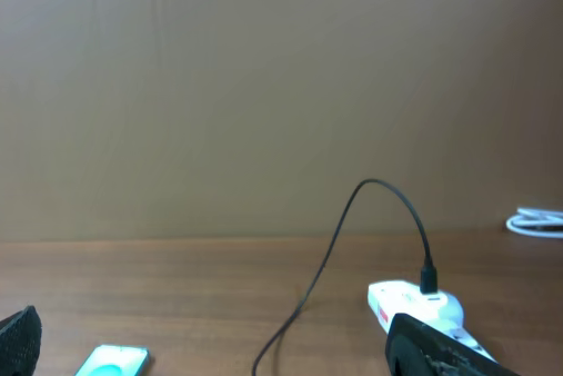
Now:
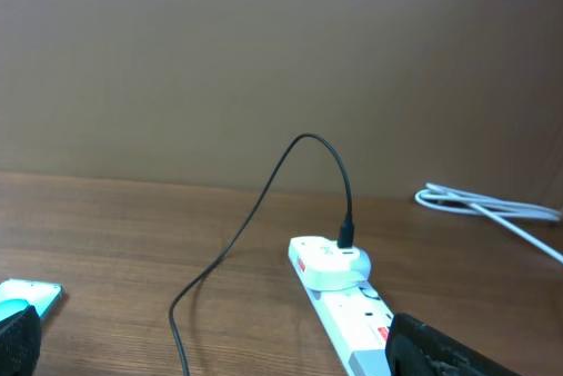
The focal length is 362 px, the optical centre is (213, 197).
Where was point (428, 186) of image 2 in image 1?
[520, 211]
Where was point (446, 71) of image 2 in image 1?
[517, 89]
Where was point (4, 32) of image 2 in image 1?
[83, 122]
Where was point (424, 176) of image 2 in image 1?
[514, 201]
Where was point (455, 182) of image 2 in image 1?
[554, 202]
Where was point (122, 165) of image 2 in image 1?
[192, 224]
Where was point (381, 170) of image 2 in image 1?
[460, 200]
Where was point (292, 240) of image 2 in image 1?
[370, 287]
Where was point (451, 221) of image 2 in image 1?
[555, 249]
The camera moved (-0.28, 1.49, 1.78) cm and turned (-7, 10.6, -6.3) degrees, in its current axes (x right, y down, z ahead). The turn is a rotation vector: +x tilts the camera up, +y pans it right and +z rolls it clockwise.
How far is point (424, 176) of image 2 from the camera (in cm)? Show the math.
Match in image 1: (514, 201)
Lens distortion: small
With the camera's turn undone = (514, 201) rotated by (7, -10.6, 6.3) degrees = (415, 185)
Shift in x = 415 - 424 = -9 px, too small to triangulate
Depth ~ 61.5 cm
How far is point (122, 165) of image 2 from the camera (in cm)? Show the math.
Match in image 1: (192, 224)
Lens distortion: small
With the camera's turn undone = (192, 224) rotated by (7, -10.6, 6.3) degrees = (123, 174)
Shift in y = 174 - 165 = 9 px, too small to triangulate
Depth ~ 64.7 cm
